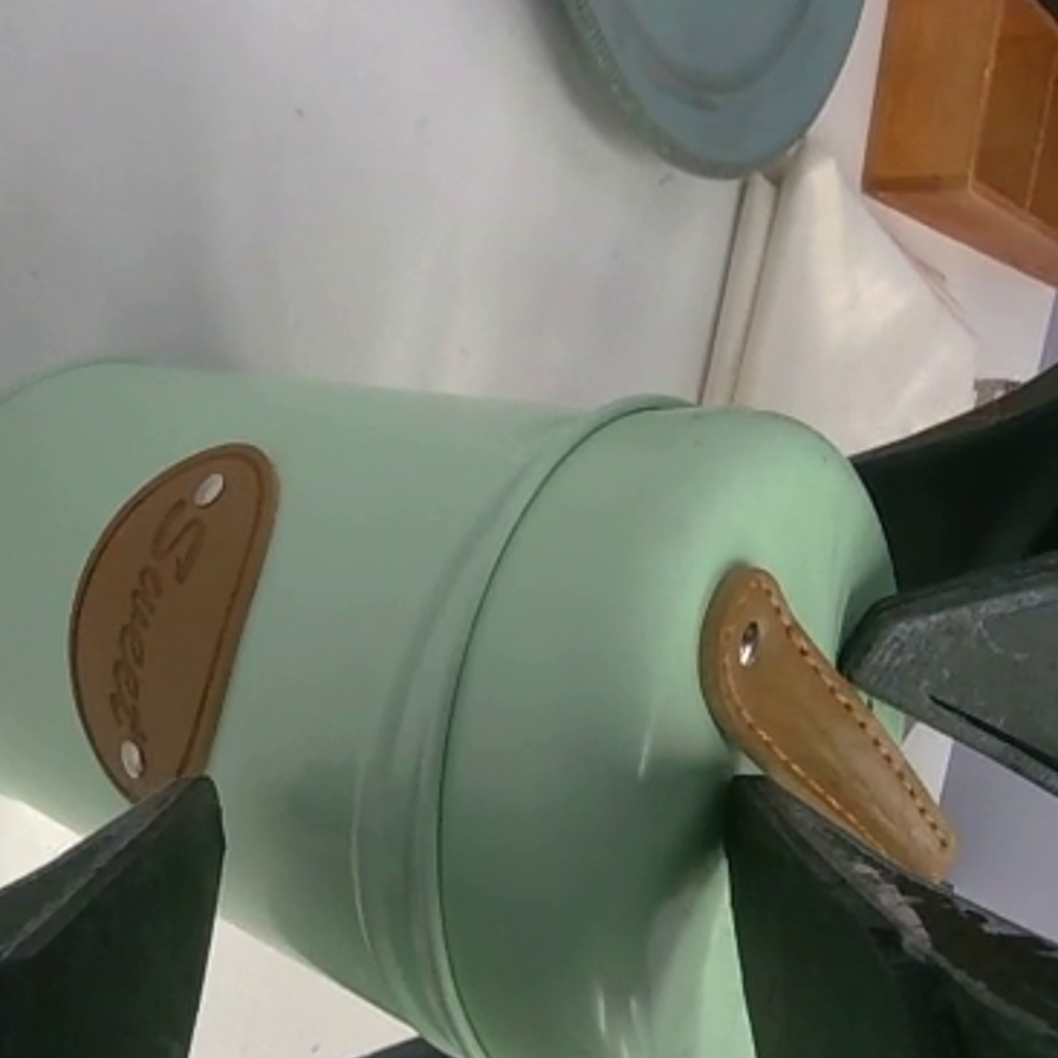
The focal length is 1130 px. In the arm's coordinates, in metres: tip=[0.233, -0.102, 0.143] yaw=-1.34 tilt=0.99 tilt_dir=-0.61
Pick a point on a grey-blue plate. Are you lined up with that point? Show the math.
Grey-blue plate: pixel (718, 47)
Where the gripper would land, going straight down: (464, 785)
Gap right in the image ≈ 0.270 m
Gap up in the image ≈ 0.146 m
Image right, in the arm's axes = (cos(yaw), sin(yaw)) = (cos(-1.34), sin(-1.34)) = (0.229, -0.973)
Image up, in the arm's axes = (-sin(yaw), cos(yaw)) = (0.973, 0.229)
Move = gap right × image right + gap up × image up = 0.270 × (0.229, -0.973) + 0.146 × (0.973, 0.229) = (0.204, -0.229) m
Goal = tip + move = (0.233, -0.102) + (0.204, -0.229) = (0.437, -0.331) m
Length of the move = √(0.204² + (-0.229)²) = 0.307 m
Lined up (within 0.02 m)? 0.307 ≥ 0.02, so no
